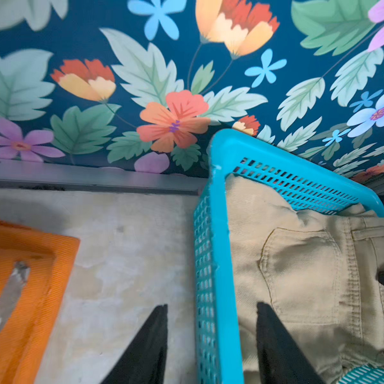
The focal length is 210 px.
Input: Give the depth of the tan pants @ (x=301, y=276) relative to the camera. Measure in inches.
Output: 10.2
Input: Work out how far the tan pants @ (x=301, y=276) is from the spot at (x=316, y=209). Measure in inches.
Output: 4.9
Input: What's the camera depth reading for the spot at (x=214, y=60) (inches)?
Output: 6.5
Input: The spot at (x=66, y=92) vs the spot at (x=270, y=200), which is nearer the lens?
Output: spot at (x=66, y=92)
